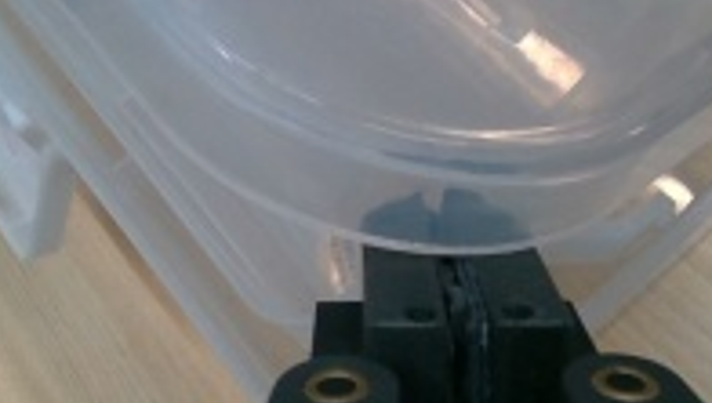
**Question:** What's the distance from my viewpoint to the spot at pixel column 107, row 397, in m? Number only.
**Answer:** 0.273

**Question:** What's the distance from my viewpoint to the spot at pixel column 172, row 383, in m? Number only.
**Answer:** 0.271

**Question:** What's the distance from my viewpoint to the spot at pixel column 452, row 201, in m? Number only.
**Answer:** 0.116

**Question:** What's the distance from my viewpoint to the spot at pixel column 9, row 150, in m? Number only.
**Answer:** 0.244

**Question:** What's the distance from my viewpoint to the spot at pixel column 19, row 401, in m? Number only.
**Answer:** 0.278

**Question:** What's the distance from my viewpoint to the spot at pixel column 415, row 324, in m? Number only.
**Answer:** 0.080

